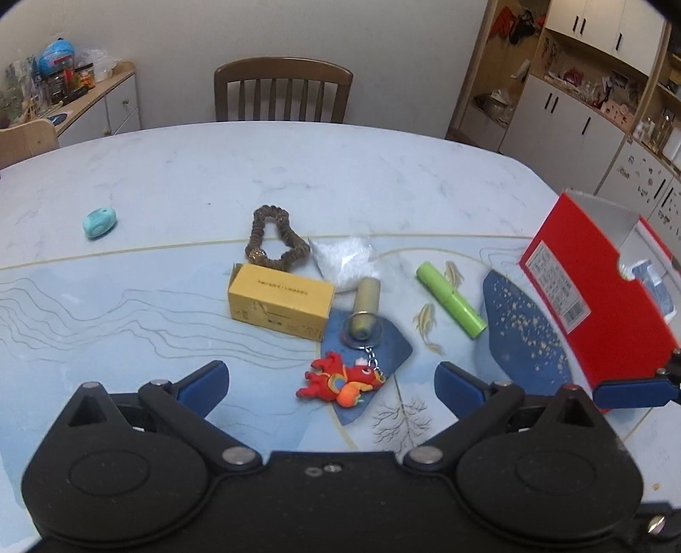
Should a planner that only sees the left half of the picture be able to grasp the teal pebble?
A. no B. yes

B

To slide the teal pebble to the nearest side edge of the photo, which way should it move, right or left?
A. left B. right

A

